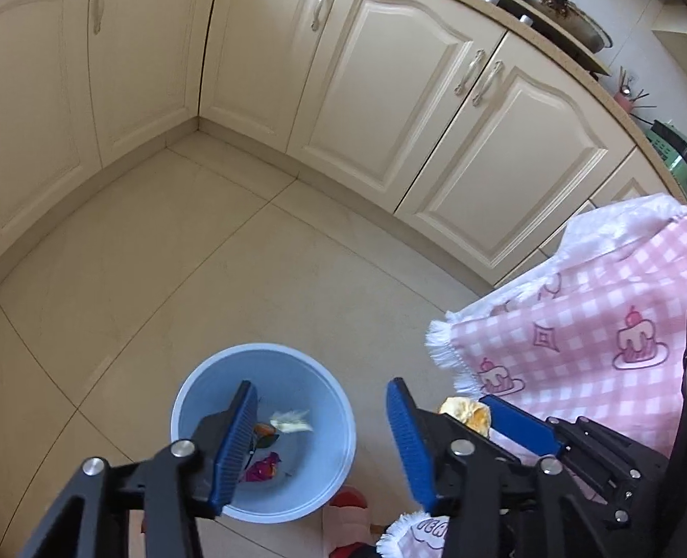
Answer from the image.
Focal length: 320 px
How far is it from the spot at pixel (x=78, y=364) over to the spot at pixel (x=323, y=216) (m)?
Around 0.813 meters
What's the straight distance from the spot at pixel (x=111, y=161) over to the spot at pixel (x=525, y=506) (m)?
Around 1.098 meters
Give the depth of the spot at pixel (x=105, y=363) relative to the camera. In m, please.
Around 0.524 meters
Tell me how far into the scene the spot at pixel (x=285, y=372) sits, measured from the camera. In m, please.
Around 0.462 meters
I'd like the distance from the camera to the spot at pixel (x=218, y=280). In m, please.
Around 0.741 meters
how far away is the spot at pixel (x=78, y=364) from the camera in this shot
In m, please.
Around 0.493 meters
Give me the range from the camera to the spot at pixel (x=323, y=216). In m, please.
Around 0.991 meters
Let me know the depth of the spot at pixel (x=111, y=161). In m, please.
Around 0.724 meters
